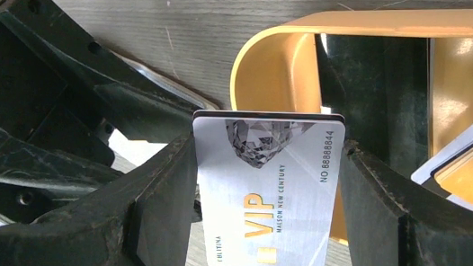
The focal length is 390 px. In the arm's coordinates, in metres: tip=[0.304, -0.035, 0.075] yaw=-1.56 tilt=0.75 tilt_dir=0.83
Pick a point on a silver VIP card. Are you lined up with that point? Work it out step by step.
Silver VIP card: pixel (267, 152)
Going straight down, the gripper lands at: (269, 146)
Offset right in the picture ≈ 0.003 m
Offset up in the picture ≈ 0.002 m
Picture right, in the arm's axes = (cos(yaw), sin(yaw)) = (cos(-1.56), sin(-1.56)) = (0.011, -1.000)
Picture up, in the arm's axes = (-sin(yaw), cos(yaw)) = (1.000, 0.011)
Move = offset right × picture right + offset up × picture up = 0.003 × (0.011, -1.000) + 0.002 × (1.000, 0.011) = (0.002, -0.003) m
Goal = tip + move = (0.304, -0.035) + (0.002, -0.003) = (0.306, -0.038) m
Distance to move = √(0.002² + (-0.003)²) = 0.004 m
Lined up (within 0.02 m)? 0.004 < 0.02, so yes
